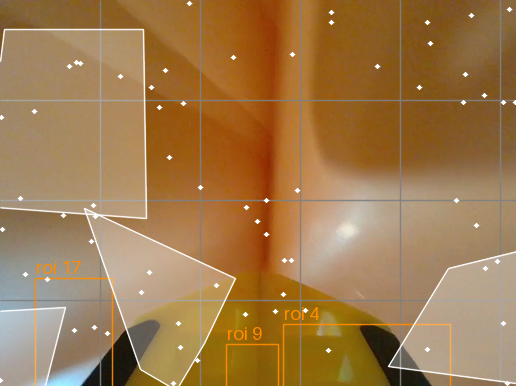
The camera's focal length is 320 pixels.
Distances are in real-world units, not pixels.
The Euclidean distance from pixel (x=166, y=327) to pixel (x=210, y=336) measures 9 mm.
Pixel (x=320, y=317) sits 70 mm from the camera.
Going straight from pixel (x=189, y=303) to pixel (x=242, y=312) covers 13 mm.
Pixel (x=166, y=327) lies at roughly 63 mm from the camera.
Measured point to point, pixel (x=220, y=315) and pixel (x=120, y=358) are 23 mm apart.
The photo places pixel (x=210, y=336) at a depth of 63 mm.
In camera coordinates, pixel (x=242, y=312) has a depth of 69 mm.
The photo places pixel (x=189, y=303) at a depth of 73 mm.
